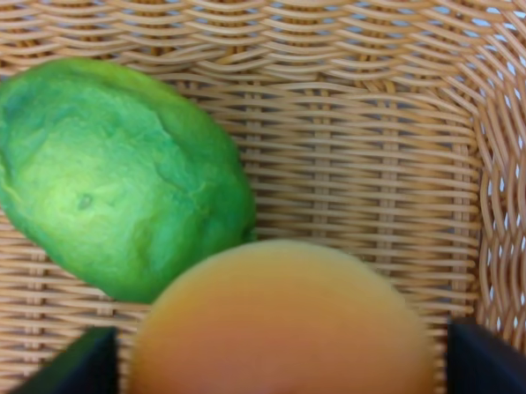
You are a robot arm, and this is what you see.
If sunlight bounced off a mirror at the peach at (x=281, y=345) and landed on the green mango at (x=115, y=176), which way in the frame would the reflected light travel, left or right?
left

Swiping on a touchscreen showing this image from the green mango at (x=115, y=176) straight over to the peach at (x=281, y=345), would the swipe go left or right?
right

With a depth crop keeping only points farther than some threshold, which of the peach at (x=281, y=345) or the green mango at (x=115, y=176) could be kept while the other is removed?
the green mango

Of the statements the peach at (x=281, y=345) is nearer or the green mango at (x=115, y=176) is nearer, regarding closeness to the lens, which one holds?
the peach is nearer

